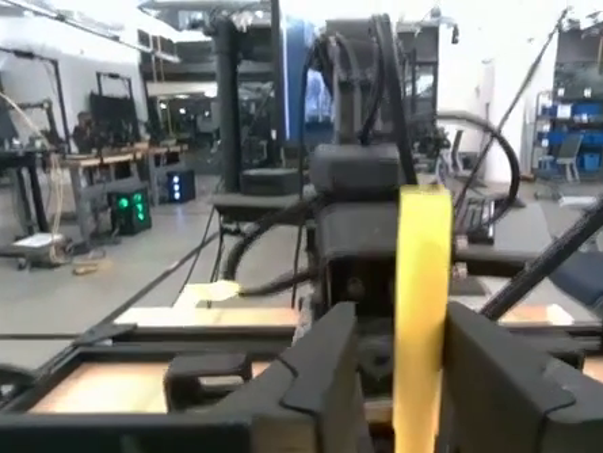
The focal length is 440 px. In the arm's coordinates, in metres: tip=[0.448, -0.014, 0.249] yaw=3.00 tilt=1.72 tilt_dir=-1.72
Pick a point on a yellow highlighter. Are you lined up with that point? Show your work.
Yellow highlighter: pixel (426, 202)
Spot straight below the gripper: (400, 429)
Error right in the image: about 0.005 m
Error up in the image: about -0.006 m, ignoring height (the point only appears above the landing spot because of the viewpoint)
Image right, in the arm's axes = (cos(yaw), sin(yaw)) = (cos(3.00), sin(3.00)) = (-0.990, 0.141)
Image up, in the arm's axes = (-sin(yaw), cos(yaw)) = (-0.141, -0.990)
Move = error right * image right + error up * image up = 0.005 * (-0.990, 0.141) + (-0.006) * (-0.141, -0.990) = (-0.004, 0.007) m
New position = tip + move = (0.448, -0.014) + (-0.004, 0.007) = (0.444, -0.007) m
Distance to move = sqrt((-0.004)^2 + 0.007^2) = 0.008 m
Lined up (within 0.02 m)? 0.008 < 0.02, so yes
